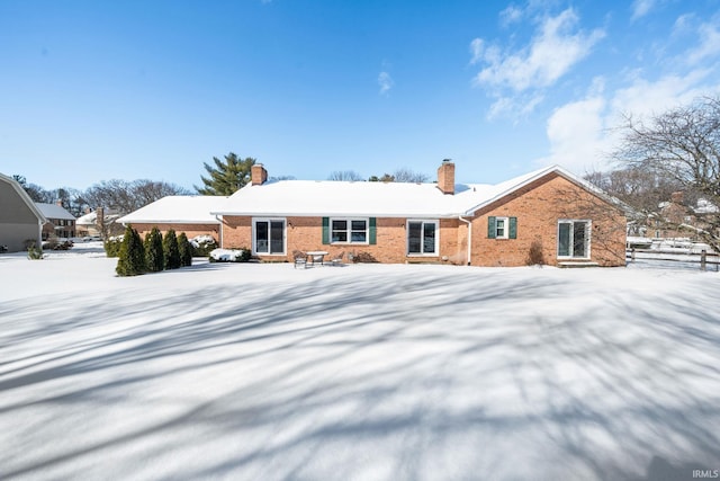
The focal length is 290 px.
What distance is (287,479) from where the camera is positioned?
2.08 m

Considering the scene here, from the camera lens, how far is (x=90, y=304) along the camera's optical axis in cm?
664

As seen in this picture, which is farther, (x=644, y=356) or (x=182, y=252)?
(x=182, y=252)

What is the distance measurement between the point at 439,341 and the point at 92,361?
4802 millimetres

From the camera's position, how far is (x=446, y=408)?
2883 mm

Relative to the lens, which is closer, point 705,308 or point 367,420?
point 367,420

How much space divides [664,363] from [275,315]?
6.03 meters

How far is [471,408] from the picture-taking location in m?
2.88

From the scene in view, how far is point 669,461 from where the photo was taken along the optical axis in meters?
2.28

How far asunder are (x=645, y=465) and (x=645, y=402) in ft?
3.49

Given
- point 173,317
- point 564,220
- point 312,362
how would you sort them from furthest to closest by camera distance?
point 564,220, point 173,317, point 312,362

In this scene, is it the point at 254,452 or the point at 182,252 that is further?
the point at 182,252

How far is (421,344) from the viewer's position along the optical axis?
4.39 meters

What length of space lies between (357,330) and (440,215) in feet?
39.1

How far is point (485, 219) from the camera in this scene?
14570mm

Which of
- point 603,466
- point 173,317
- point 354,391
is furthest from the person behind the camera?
point 173,317

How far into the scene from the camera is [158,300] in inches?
276

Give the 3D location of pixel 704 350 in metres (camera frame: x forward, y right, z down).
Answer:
(4.22, 4.99, 1.60)

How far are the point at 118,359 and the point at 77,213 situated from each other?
9162 cm

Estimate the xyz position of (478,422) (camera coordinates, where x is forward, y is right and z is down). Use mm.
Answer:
(2680, 1091, 1675)

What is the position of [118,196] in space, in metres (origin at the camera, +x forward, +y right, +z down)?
(53.09, -43.94, -7.99)

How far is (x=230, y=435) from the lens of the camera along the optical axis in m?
2.53

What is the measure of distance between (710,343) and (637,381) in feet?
8.08
